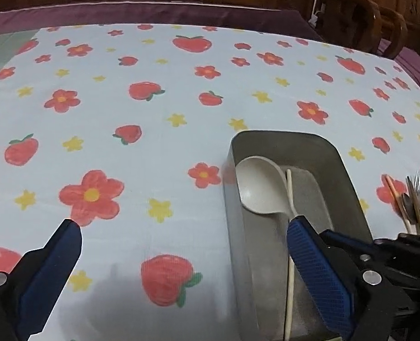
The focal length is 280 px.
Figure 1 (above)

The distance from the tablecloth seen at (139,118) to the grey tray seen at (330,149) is 24 centimeters.
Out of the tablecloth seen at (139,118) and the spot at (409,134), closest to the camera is the tablecloth seen at (139,118).
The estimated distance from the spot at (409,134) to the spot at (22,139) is 64 centimeters.
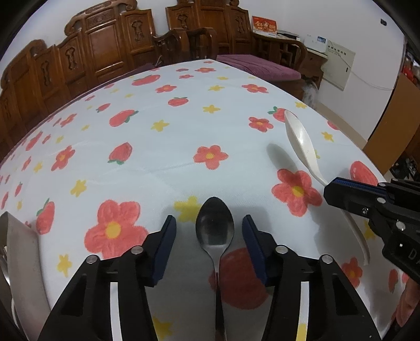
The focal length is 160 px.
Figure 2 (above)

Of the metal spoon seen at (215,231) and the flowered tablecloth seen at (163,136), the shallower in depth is the metal spoon.
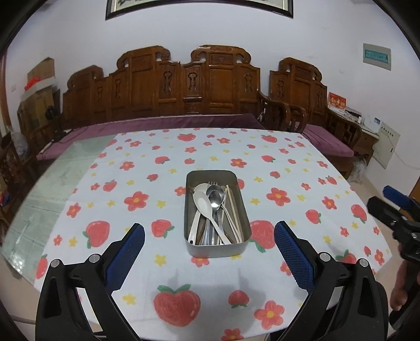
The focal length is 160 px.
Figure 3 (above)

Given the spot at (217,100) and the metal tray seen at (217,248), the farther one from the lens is the spot at (217,100).
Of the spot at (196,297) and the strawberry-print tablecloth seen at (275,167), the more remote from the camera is the strawberry-print tablecloth seen at (275,167).
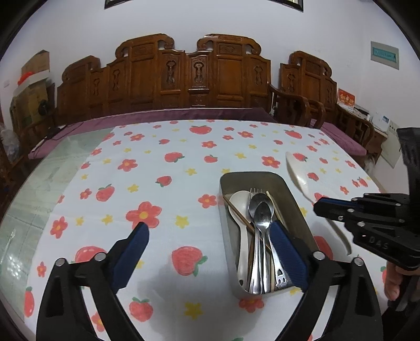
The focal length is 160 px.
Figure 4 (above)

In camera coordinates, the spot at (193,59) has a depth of 102 centimeters.
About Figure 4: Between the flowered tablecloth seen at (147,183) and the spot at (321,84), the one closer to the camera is the flowered tablecloth seen at (147,183).
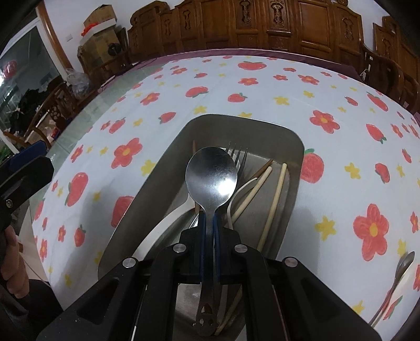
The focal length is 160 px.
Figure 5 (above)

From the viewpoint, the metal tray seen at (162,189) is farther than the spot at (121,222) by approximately 4 centimeters.
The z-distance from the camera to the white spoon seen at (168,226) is 14 centimeters.
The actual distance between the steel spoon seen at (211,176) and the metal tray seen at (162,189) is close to 6 centimeters.
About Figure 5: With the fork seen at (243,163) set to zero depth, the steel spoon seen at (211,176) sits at -5 centimeters.
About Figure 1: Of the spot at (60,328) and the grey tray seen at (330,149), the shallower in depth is the spot at (60,328).
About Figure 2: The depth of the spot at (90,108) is 28 centimeters.
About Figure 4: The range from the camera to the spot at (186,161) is 41 centimeters.
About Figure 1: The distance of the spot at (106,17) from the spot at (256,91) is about 76 centimeters.
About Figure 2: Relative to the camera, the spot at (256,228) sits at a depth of 10 centimeters.
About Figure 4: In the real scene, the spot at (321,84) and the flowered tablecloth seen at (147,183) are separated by 171 centimeters, point to point.
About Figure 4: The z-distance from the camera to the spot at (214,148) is 46 centimeters.
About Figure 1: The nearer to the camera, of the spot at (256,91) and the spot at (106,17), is the spot at (256,91).
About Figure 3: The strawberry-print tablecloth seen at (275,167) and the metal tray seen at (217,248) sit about 38 centimeters from each other.
